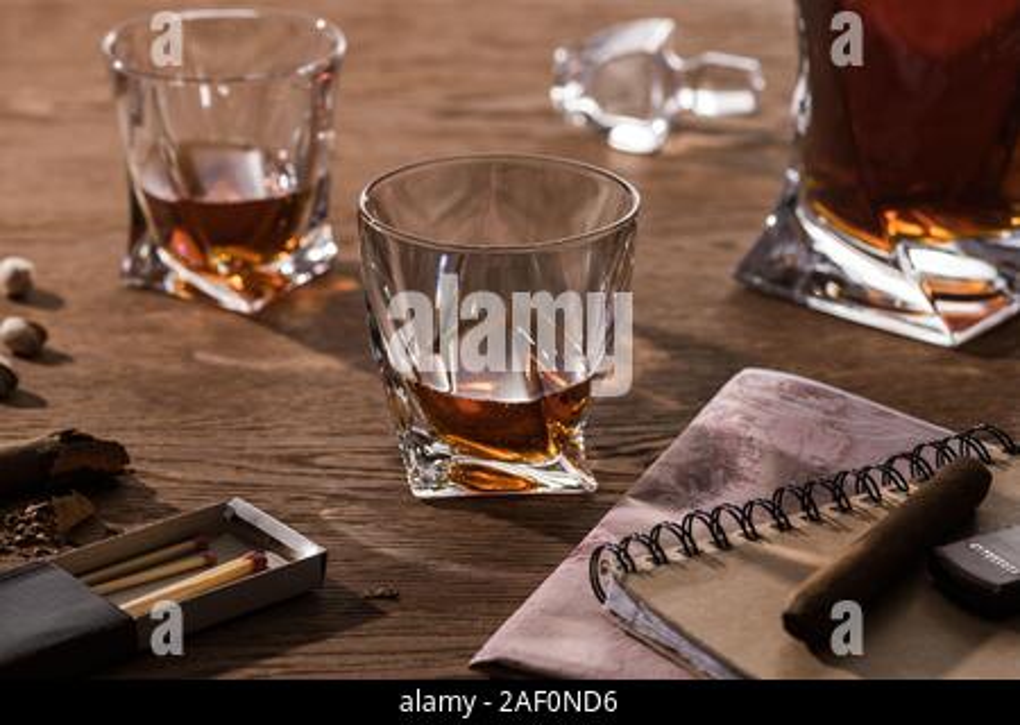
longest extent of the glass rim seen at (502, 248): 85 mm.
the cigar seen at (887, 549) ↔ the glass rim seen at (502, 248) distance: 144 mm.
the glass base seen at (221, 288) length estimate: 75 mm.
